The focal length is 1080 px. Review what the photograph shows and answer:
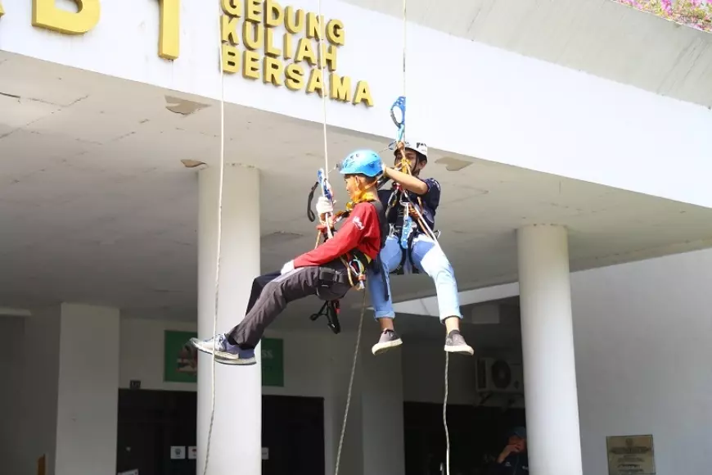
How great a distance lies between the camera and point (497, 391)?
19781 millimetres

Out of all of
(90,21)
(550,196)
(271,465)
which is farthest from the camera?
(271,465)

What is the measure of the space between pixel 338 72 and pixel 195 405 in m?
9.70

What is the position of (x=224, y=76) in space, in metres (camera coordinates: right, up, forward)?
(-0.93, 1.13, 7.64)

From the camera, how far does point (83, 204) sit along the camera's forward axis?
10203 mm

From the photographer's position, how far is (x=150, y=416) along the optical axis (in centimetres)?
1652

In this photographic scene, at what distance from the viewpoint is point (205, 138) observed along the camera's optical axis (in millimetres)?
8453

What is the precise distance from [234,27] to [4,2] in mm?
1669

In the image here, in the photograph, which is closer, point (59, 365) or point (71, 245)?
point (71, 245)

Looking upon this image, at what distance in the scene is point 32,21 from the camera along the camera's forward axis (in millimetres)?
6758

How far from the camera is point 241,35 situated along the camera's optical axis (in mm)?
7781

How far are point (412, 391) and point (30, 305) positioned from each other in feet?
23.8

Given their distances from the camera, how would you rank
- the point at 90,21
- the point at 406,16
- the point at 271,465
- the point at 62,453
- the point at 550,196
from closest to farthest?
the point at 90,21 < the point at 406,16 < the point at 550,196 < the point at 62,453 < the point at 271,465

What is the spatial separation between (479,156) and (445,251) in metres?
3.70

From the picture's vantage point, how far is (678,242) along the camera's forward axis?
1248 cm

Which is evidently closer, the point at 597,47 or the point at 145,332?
the point at 597,47

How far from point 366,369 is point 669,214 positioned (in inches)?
313

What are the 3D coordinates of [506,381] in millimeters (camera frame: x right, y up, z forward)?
(2776, -2640, 19906)

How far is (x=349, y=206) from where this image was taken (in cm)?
654

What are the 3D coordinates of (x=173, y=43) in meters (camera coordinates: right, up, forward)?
(-1.23, 1.31, 7.32)

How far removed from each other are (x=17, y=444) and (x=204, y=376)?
7.74m

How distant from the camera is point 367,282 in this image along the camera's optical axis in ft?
22.3

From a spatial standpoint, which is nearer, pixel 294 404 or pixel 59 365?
pixel 59 365
